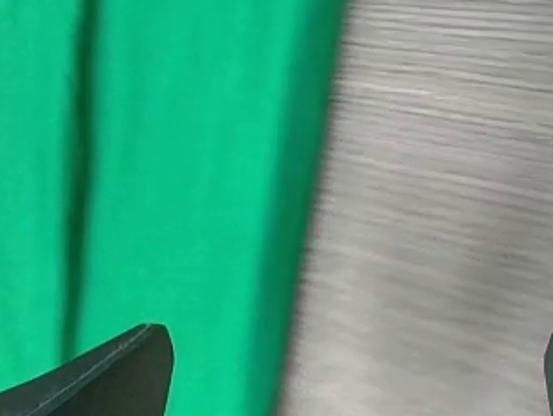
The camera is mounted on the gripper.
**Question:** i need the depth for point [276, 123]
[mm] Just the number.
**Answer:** 217

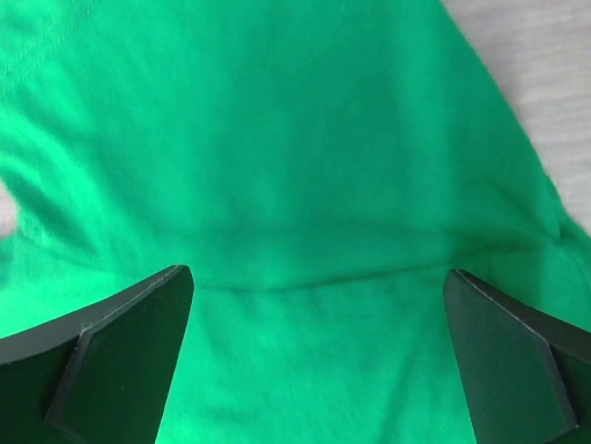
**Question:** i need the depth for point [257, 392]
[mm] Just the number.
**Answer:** 187

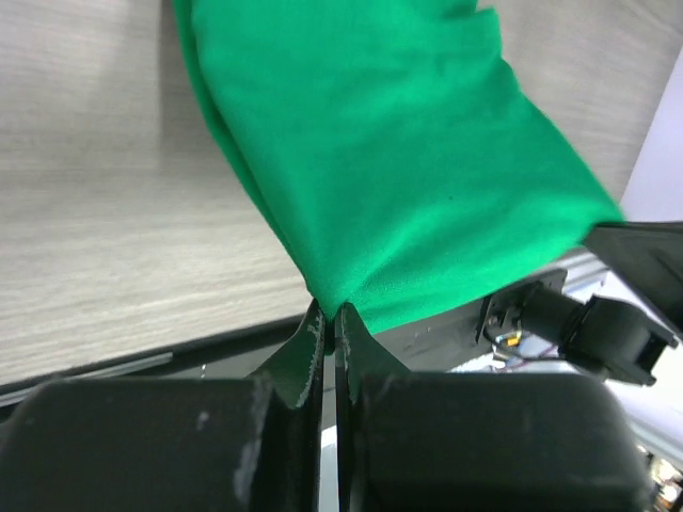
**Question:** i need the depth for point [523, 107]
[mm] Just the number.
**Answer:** 277

